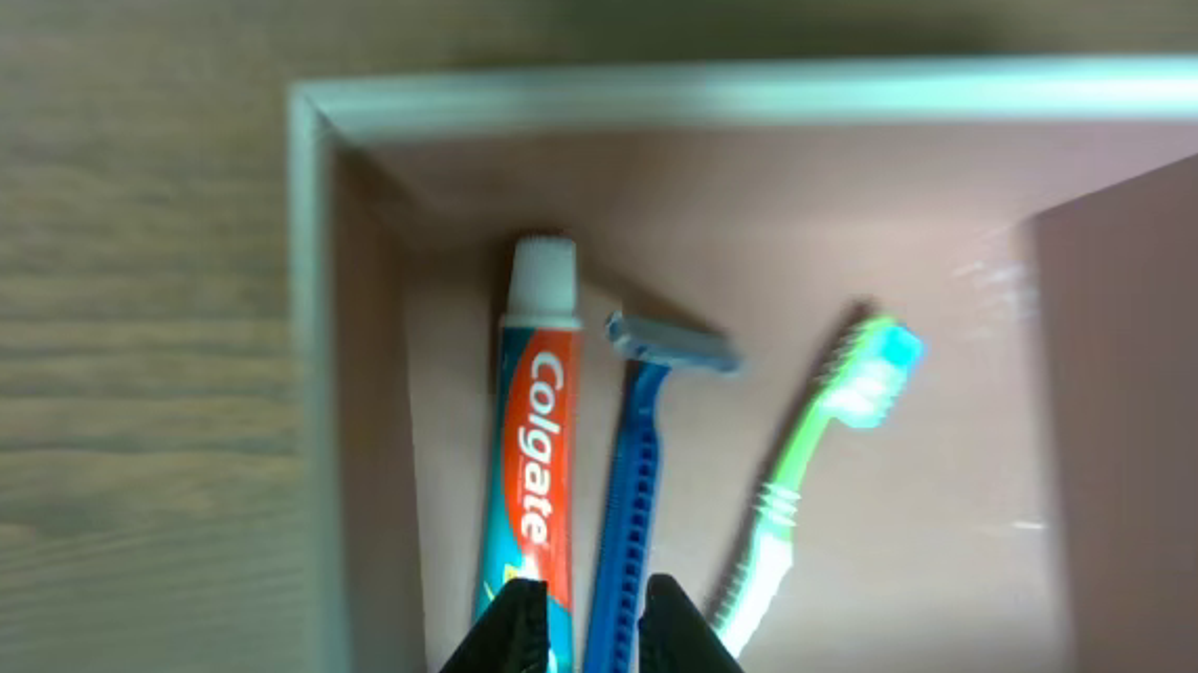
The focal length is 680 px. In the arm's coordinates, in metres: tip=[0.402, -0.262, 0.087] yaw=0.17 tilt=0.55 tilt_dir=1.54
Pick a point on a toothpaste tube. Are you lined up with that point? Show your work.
Toothpaste tube: pixel (526, 533)
Going straight down, the gripper lands at: (536, 530)
Gap right in the picture: about -0.002 m
Gap up in the picture: about -0.001 m
Picture right, in the arm's axes = (cos(yaw), sin(yaw)) = (cos(0.17), sin(0.17)) = (0.986, 0.169)
Picture up, in the arm's axes = (-sin(yaw), cos(yaw)) = (-0.169, 0.986)
Move = gap right * picture right + gap up * picture up = -0.002 * (0.986, 0.169) + (-0.001) * (-0.169, 0.986) = (-0.002, -0.001) m
Target = tip + move = (0.402, -0.262) + (-0.002, -0.001) = (0.400, -0.263) m
Length of the move = sqrt((-0.002)^2 + (-0.001)^2) = 0.002 m
Lined up (within 0.02 m)? 0.002 < 0.02, so yes
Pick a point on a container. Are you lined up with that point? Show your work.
Container: pixel (997, 193)
Going straight down, the gripper lands at: (536, 530)
Gap right in the picture: about 0.126 m
Gap up in the picture: about 0.090 m
Picture right, in the arm's axes = (cos(yaw), sin(yaw)) = (cos(0.17), sin(0.17)) = (0.986, 0.169)
Picture up, in the arm's axes = (-sin(yaw), cos(yaw)) = (-0.169, 0.986)
Move = gap right * picture right + gap up * picture up = 0.126 * (0.986, 0.169) + 0.090 * (-0.169, 0.986) = (0.109, 0.110) m
Target = tip + move = (0.402, -0.262) + (0.109, 0.110) = (0.511, -0.152) m
Length of the move = sqrt(0.109^2 + 0.110^2) = 0.155 m
Lined up (within 0.02 m)? 0.155 >= 0.02, so no
